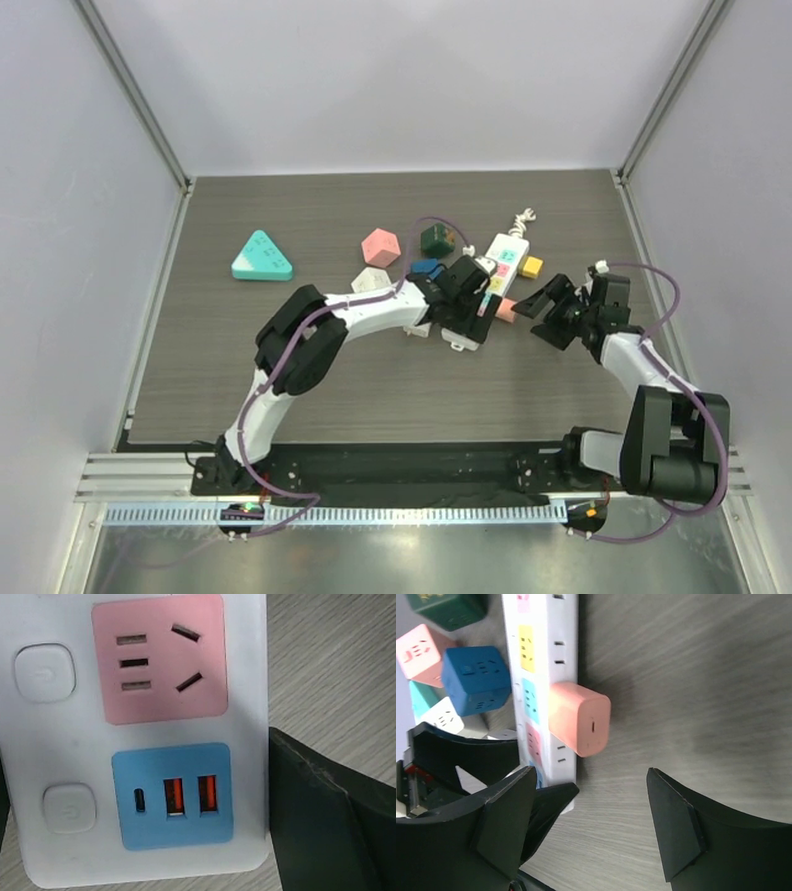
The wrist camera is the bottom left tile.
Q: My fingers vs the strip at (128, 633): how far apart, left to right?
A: Left: 0.1 in
